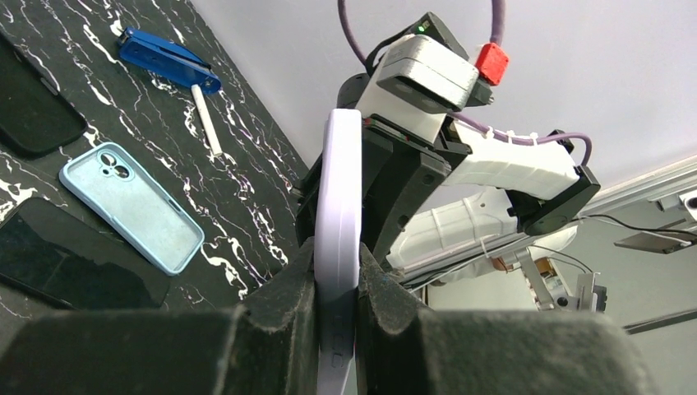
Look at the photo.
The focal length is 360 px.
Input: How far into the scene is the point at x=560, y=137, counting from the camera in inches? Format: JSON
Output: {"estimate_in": 17.6}
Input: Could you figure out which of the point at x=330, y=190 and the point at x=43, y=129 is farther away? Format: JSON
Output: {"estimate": "point at x=43, y=129"}
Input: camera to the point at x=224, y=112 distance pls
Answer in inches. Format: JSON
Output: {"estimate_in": 24.0}
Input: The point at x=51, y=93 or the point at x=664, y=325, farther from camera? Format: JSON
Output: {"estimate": "point at x=664, y=325"}
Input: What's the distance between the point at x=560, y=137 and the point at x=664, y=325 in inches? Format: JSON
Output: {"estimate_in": 118.9}
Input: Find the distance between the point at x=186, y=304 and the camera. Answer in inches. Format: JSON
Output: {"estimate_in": 15.2}
